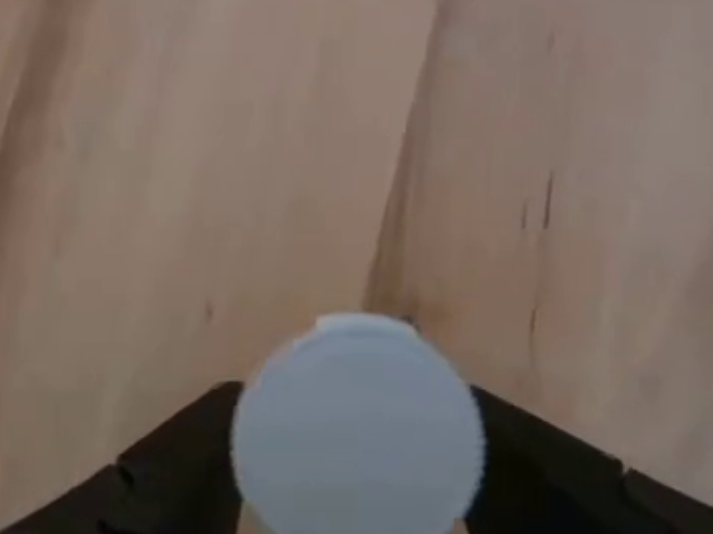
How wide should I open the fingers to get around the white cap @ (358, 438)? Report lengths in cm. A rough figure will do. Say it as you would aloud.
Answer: three centimetres
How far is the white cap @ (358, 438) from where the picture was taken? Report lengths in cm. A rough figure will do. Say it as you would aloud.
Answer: seven centimetres
